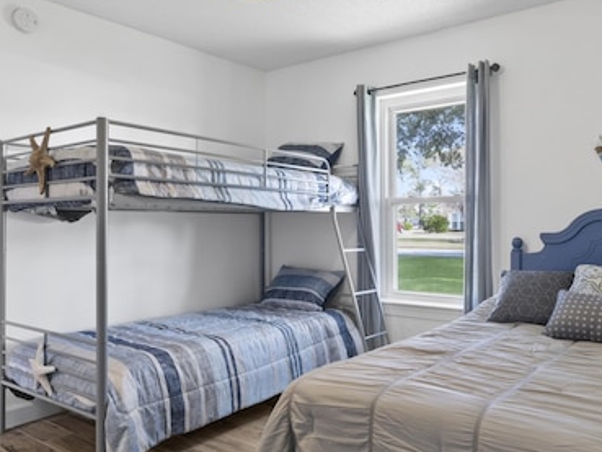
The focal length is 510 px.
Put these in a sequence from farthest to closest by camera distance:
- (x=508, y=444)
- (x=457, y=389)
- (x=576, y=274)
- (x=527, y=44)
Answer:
(x=527, y=44)
(x=576, y=274)
(x=457, y=389)
(x=508, y=444)

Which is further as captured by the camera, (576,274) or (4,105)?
(4,105)

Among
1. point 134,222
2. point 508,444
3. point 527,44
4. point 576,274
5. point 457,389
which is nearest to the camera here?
point 508,444

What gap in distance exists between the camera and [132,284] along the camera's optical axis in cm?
364

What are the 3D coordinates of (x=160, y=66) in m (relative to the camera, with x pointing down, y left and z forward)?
(-1.14, 0.98, 3.82)

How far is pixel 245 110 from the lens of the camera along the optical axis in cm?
439

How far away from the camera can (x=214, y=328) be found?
318 centimetres

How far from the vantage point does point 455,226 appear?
3.50 m

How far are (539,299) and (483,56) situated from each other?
5.47 ft

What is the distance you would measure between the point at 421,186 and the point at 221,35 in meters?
1.77

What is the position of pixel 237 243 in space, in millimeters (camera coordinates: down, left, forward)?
(147, 499, 4275)

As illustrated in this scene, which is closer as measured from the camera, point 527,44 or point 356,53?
point 527,44

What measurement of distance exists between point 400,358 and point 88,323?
2288 mm

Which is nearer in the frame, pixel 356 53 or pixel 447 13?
pixel 447 13

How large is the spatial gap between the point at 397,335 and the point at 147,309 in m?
1.78

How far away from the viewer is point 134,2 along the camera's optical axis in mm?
3237

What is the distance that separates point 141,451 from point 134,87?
2367 millimetres

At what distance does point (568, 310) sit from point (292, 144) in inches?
105

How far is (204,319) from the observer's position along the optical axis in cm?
352

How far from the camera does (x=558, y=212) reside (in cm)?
291

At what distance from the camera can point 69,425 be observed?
3.13 meters

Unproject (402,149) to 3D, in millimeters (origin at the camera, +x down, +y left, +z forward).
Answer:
(-576, -770, 3785)

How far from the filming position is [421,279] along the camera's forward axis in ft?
12.1
